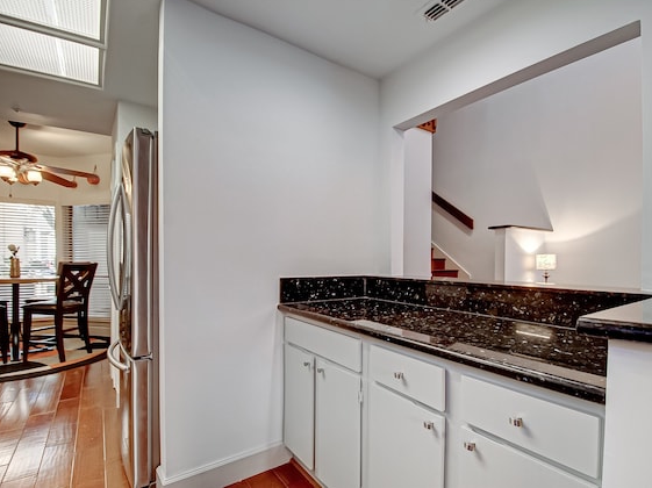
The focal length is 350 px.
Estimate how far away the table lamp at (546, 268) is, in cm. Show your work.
Edges: (545, 253), (545, 284)
Actual span ≈ 32.9 cm
Span in the image = 284 − 253 = 31 px
Depth = focal length × actual span / span in the image = 350 × 32.9 / 31 = 371.5 cm
